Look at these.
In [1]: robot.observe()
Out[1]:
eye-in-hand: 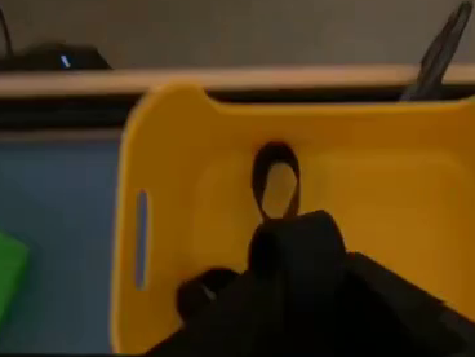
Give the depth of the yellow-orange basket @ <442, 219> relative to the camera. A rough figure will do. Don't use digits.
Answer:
twenty-four centimetres
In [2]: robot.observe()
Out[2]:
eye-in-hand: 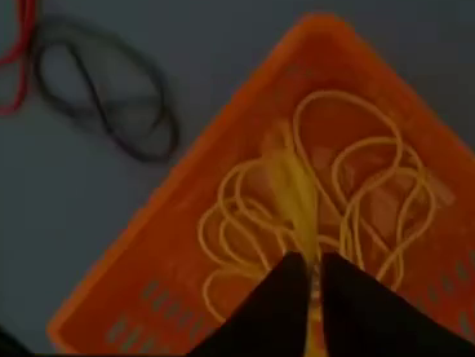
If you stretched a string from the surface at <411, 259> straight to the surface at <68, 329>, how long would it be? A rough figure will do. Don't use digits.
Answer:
thirteen centimetres
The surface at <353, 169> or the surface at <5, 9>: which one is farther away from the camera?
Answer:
the surface at <5, 9>
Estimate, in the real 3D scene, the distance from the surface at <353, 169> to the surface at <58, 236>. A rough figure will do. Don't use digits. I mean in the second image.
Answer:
fifteen centimetres
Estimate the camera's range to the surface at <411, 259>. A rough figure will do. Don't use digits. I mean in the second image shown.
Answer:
sixteen centimetres
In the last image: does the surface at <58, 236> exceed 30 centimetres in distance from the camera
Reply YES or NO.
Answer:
NO
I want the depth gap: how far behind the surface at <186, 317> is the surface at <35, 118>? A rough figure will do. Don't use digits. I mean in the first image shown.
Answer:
six centimetres
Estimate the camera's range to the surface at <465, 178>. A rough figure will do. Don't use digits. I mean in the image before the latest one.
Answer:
twenty-four centimetres
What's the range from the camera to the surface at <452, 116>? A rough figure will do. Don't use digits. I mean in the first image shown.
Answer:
twenty-one centimetres
